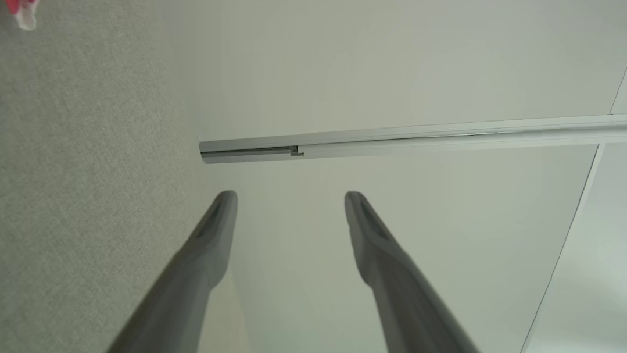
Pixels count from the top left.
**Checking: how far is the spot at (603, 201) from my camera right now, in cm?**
about 67.0 centimeters

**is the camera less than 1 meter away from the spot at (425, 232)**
yes

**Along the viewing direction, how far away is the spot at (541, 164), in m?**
about 0.674 meters

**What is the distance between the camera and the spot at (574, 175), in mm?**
about 679 millimeters

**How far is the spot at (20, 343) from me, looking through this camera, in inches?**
about 5.1 inches

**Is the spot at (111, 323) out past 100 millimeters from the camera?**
yes

